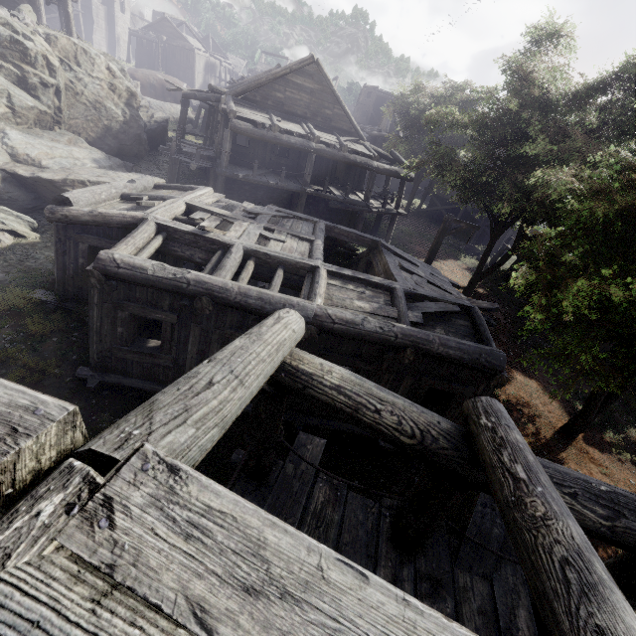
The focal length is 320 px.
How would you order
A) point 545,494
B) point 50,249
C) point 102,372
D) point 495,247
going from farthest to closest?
point 495,247
point 50,249
point 102,372
point 545,494

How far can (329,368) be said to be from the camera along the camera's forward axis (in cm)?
342

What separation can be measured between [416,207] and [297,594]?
1606 inches

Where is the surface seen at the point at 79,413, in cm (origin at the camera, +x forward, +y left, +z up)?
(140, 106, -42)

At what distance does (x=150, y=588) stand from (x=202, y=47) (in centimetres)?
7188

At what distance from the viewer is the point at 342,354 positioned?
7.10 m

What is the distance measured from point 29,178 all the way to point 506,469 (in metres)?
16.8

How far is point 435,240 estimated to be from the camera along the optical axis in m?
13.6

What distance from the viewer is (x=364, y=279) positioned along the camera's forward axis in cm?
850

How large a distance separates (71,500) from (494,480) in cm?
258

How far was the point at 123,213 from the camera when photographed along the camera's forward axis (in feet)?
26.3

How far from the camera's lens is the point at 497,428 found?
273cm

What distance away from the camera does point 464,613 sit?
3857 mm

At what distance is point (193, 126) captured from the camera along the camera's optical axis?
113 feet

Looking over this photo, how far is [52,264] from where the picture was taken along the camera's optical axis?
34.8 feet

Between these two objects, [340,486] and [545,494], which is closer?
[545,494]

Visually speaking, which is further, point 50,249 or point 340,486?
point 50,249

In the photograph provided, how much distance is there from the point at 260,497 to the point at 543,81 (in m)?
17.2

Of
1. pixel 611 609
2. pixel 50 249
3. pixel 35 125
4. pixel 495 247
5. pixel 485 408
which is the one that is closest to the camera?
pixel 611 609

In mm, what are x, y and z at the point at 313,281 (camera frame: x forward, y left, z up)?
(7996, 112, 912)

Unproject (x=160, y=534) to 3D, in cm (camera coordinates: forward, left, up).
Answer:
(108, 54, -73)

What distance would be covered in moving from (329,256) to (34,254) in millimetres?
12644

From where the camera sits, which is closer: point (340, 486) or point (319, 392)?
point (319, 392)
